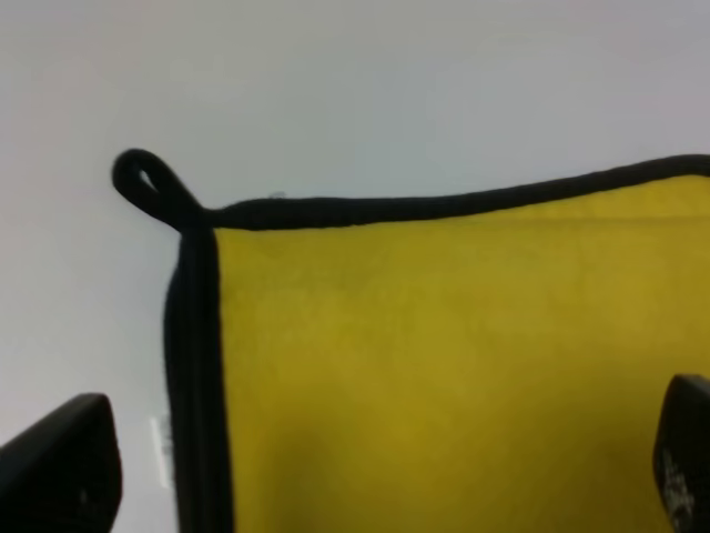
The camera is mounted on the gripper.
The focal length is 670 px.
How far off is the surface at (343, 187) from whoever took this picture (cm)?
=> About 29.2 cm from the camera.
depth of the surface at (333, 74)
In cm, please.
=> Estimated at 31.1 cm.
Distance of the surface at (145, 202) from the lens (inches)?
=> Estimated at 10.8 in.
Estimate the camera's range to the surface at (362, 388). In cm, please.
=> The camera is 24.7 cm from the surface at (362, 388).
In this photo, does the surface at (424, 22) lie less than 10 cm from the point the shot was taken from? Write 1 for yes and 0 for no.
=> 0
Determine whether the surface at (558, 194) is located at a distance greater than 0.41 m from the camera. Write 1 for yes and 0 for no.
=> 0
